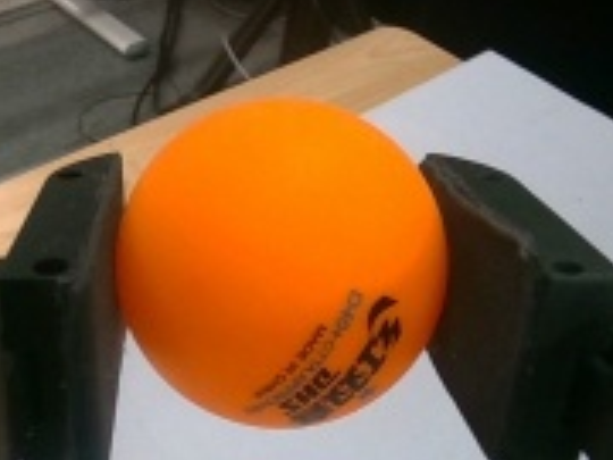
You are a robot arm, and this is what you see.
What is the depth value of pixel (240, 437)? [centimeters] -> 34.4
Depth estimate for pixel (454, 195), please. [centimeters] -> 10.5
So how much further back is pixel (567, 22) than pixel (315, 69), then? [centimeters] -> 74.8
